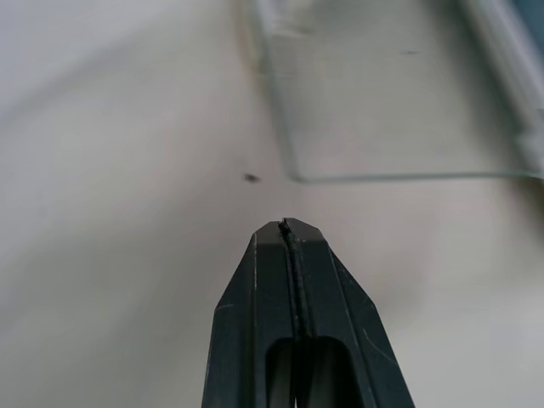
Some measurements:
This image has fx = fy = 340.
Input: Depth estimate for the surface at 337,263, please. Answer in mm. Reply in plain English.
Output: Depth: 71 mm.
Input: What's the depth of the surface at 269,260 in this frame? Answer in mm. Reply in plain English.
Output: Its depth is about 71 mm.
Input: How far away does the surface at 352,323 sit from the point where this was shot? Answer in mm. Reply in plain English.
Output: 60 mm or so.
